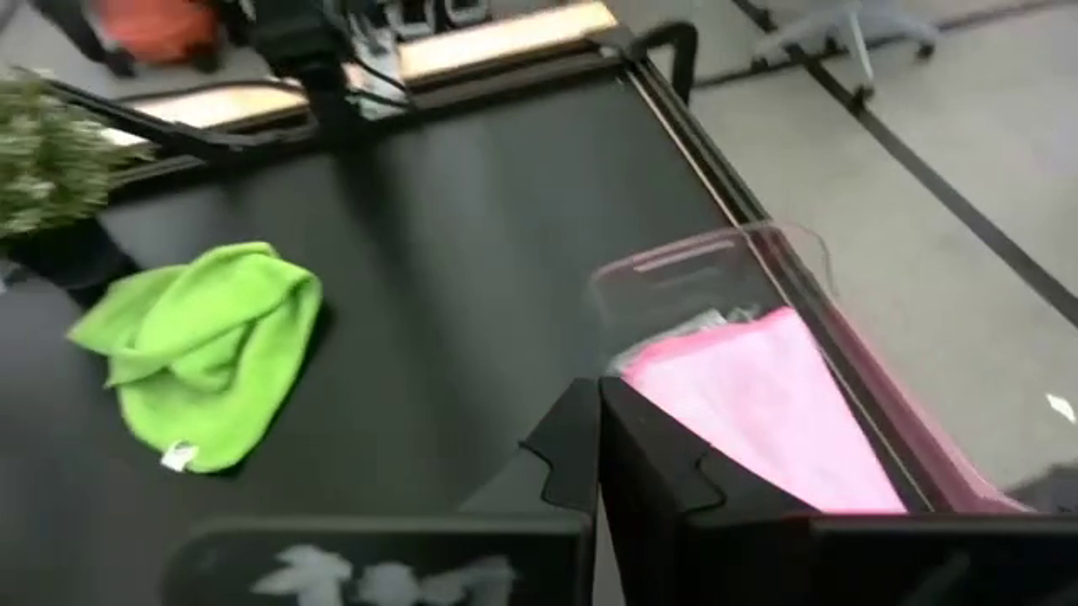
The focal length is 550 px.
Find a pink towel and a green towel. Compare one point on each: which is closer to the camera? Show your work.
Pink towel: pixel (735, 377), depth: about 35.7 cm
Green towel: pixel (199, 327), depth: about 45.6 cm
Compare the depths: 35.7 < 45.6
Answer: pink towel
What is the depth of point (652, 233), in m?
0.522
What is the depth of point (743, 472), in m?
0.067
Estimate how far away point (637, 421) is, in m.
0.082
